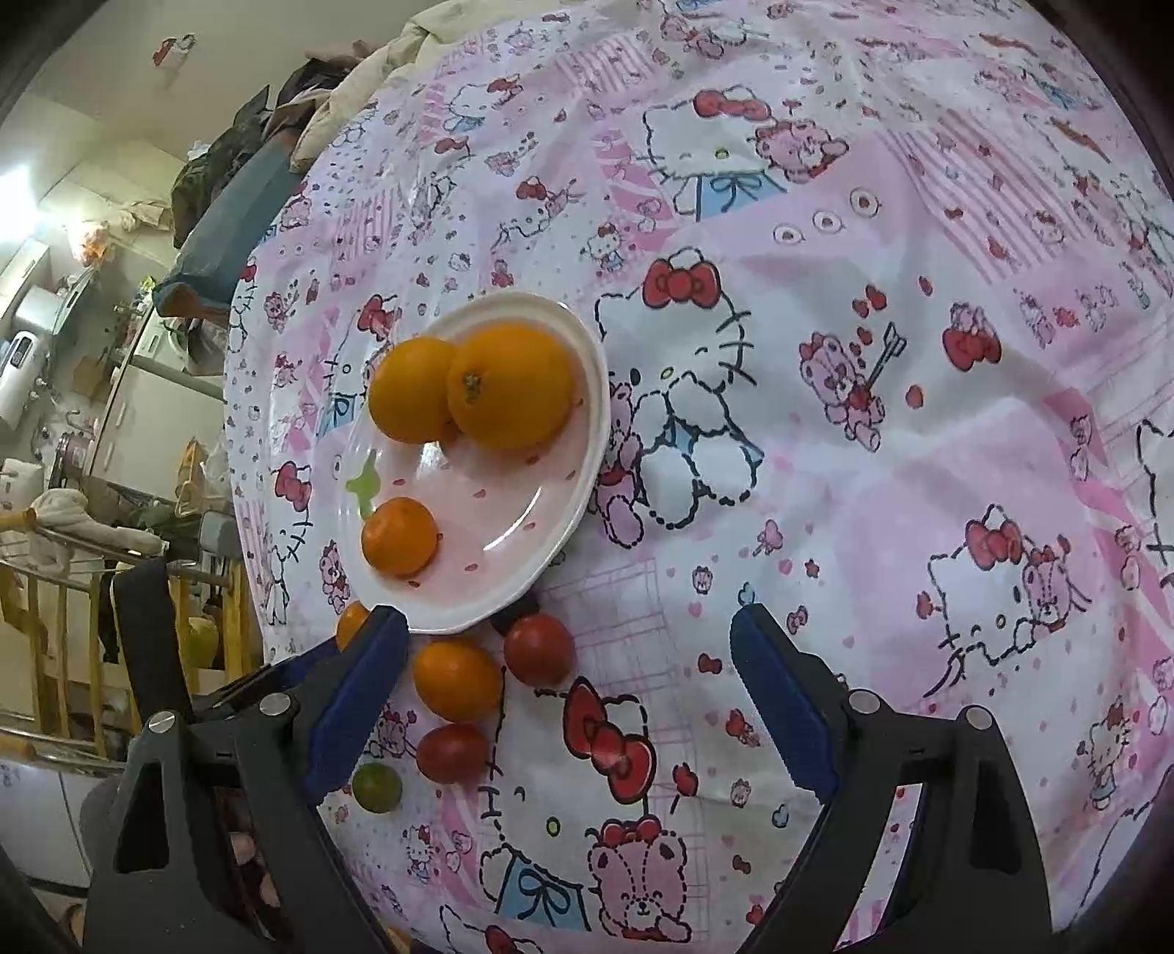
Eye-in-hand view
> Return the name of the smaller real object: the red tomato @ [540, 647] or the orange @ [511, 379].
the red tomato
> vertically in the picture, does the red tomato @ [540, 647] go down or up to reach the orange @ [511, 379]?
up
